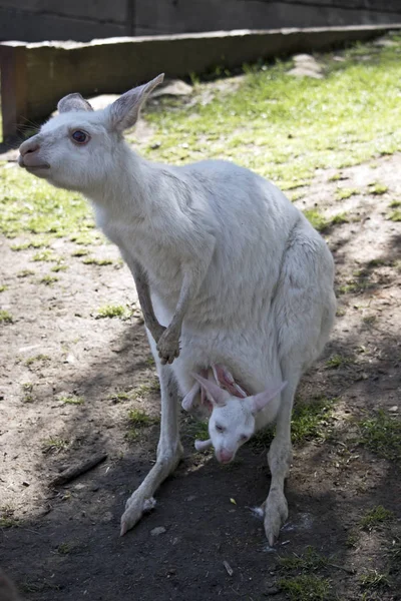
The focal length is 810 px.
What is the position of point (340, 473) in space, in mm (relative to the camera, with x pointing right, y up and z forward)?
(560, -693, 3238)

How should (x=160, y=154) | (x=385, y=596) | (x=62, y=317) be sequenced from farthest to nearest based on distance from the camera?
(x=160, y=154) > (x=62, y=317) > (x=385, y=596)

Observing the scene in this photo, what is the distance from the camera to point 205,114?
741cm

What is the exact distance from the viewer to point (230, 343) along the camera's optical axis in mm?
3104

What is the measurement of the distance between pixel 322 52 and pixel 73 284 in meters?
5.22

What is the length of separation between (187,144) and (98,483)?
395cm

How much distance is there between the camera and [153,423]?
12.1ft

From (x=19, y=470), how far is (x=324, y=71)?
20.0ft

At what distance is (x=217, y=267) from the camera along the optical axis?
3055mm

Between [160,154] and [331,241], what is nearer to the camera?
[331,241]

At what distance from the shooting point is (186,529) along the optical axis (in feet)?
9.92

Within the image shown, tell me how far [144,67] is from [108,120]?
5.49 meters

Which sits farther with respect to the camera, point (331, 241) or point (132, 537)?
point (331, 241)

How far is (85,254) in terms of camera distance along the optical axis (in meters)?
5.25

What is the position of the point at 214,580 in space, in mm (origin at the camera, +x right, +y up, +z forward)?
(46, -957, 2762)

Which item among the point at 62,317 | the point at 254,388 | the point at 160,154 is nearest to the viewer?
the point at 254,388

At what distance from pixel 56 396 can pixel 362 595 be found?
1842 mm

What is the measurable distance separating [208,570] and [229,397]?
610mm

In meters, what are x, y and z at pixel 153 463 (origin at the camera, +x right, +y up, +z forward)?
(-0.20, -0.70, 3.45)

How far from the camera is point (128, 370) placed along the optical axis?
406 centimetres

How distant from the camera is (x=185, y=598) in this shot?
8.84ft

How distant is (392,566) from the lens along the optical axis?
2707 mm
